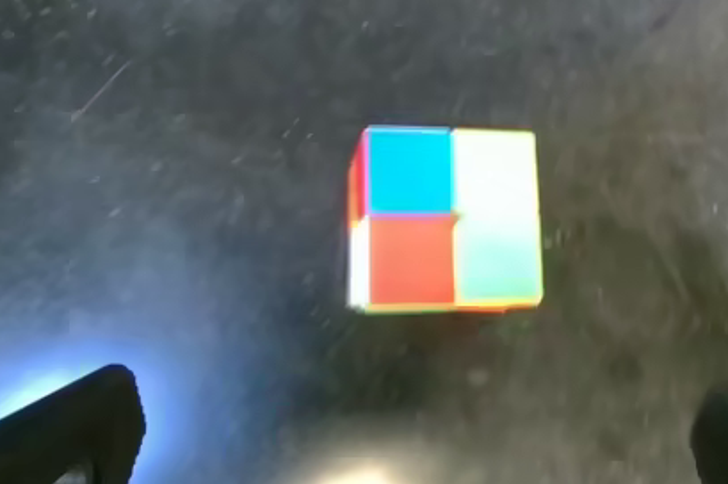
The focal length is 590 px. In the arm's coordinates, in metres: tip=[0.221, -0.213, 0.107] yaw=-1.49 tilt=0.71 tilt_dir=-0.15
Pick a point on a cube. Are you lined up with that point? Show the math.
Cube: at (445, 217)
Where the gripper would land if lowered vertically: (360, 348)
Error right in the picture ≈ 0.016 m
Error up in the picture ≈ 0.039 m
Picture right, in the arm's axes = (cos(yaw), sin(yaw)) = (cos(-1.49), sin(-1.49)) = (0.081, -0.997)
Picture up, in the arm's axes = (-sin(yaw), cos(yaw)) = (0.997, 0.081)
Move = error right × picture right + error up × picture up = 0.016 × (0.081, -0.997) + 0.039 × (0.997, 0.081) = (0.040, -0.013) m
Goal = tip + move = (0.221, -0.213) + (0.040, -0.013) = (0.261, -0.226) m
Length of the move = √(0.040² + (-0.013)²) = 0.042 m
Lined up (within 0.02 m)? 0.042 ≥ 0.02, so no
